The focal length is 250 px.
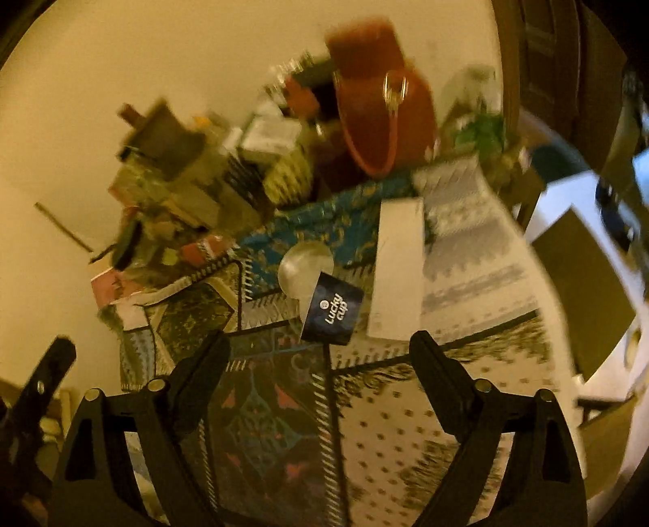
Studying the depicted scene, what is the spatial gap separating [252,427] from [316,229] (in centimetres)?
25.0

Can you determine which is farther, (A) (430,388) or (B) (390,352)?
(B) (390,352)

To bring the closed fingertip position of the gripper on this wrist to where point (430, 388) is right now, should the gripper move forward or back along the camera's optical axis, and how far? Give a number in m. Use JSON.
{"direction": "back", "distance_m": 0.046}

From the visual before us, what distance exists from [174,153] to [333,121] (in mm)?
202

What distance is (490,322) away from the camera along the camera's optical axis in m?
0.176

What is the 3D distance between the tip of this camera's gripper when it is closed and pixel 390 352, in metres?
0.109

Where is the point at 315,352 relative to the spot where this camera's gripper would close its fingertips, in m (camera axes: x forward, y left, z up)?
(0.113, 0.004, -0.048)

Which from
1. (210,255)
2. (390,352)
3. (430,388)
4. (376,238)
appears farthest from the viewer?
(210,255)

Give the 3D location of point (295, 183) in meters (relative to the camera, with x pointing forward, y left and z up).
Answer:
(0.297, 0.028, 0.106)

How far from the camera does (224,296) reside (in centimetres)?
33.3

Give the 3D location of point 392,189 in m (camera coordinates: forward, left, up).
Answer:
(0.239, -0.076, 0.081)

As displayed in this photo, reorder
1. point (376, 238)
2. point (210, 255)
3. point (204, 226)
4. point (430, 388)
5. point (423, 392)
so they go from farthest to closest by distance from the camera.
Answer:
point (204, 226) → point (210, 255) → point (376, 238) → point (423, 392) → point (430, 388)

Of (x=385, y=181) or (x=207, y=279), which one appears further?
(x=207, y=279)

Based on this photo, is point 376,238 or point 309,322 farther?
point 376,238

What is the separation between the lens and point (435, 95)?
1.458ft

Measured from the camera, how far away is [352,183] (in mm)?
297

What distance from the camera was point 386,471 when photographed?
0.160m

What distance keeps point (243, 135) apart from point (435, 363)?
1.339 ft

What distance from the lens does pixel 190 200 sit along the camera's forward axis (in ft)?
1.039

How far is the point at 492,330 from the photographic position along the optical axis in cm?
17.2

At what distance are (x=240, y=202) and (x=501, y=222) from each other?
1.075 ft

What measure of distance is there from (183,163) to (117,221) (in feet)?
2.024

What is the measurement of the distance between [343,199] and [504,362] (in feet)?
0.738

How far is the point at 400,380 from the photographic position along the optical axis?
194 mm

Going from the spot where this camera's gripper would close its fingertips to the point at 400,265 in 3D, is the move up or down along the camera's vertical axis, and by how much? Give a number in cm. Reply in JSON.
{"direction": "up", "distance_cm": 3.9}

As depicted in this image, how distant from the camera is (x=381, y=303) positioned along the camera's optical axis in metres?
0.217

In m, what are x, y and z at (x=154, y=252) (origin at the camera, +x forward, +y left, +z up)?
(0.345, 0.269, 0.025)
